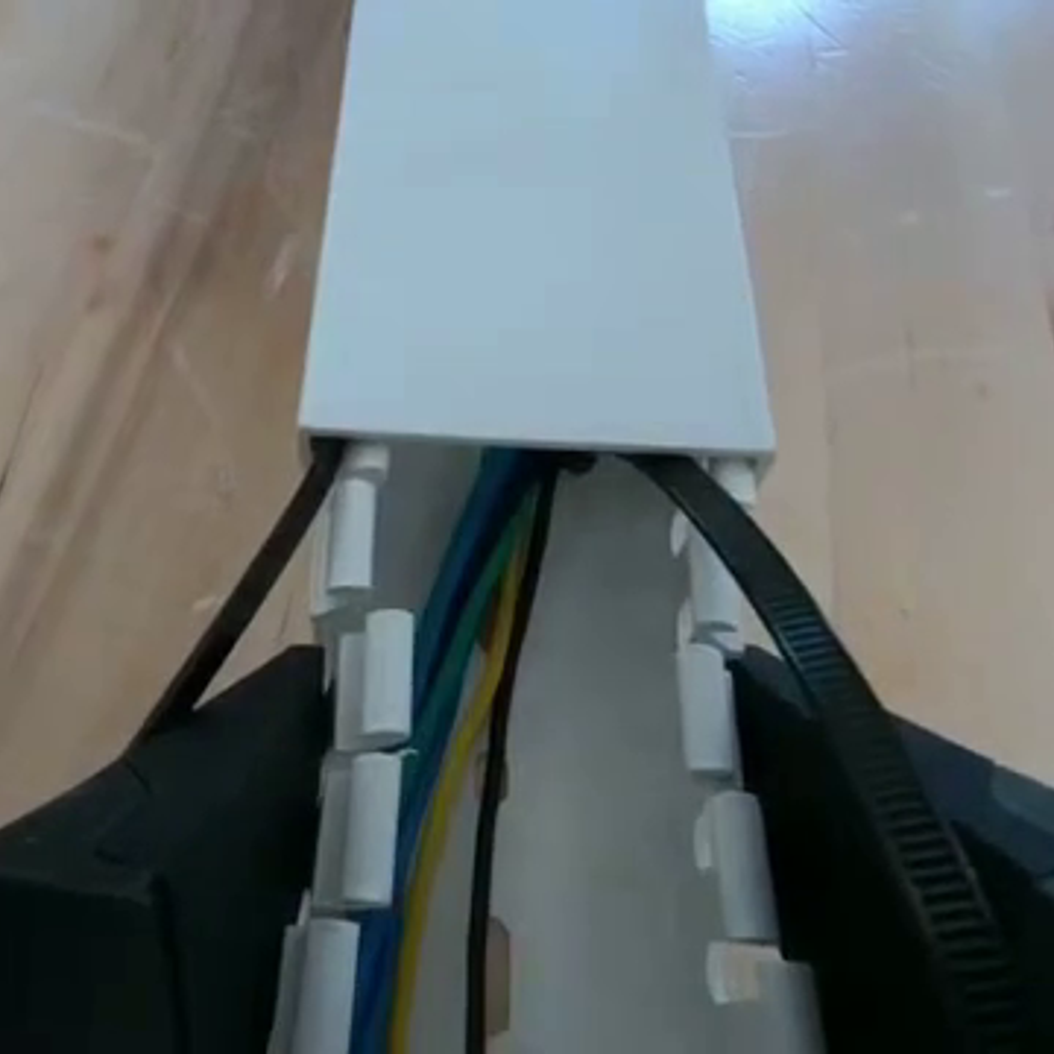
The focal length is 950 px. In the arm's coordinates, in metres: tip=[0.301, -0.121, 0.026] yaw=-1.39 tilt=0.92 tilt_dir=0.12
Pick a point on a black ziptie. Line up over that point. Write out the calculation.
Black ziptie: at (800, 645)
Spot straight below the gripper: (464, 795)
Error right in the image ≈ 0.021 m
Error up in the image ≈ -0.008 m, after correcting for the viewing angle (in raw pixels, the point is above the landing spot)
Image right, in the arm's axes = (cos(yaw), sin(yaw)) = (cos(-1.39), sin(-1.39)) = (0.180, -0.984)
Image up, in the arm's axes = (-sin(yaw), cos(yaw)) = (0.984, 0.180)
Move = error right · image right + error up · image up = 0.021 · (0.180, -0.984) + (-0.008) · (0.984, 0.180) = (-0.004, -0.022) m
Goal = tip + move = (0.301, -0.121) + (-0.004, -0.022) = (0.297, -0.143) m
Distance to move = √((-0.004)² + (-0.022)²) = 0.022 m
Lined up before the move (within 0.02 m)? 0.022 ≥ 0.02, so no
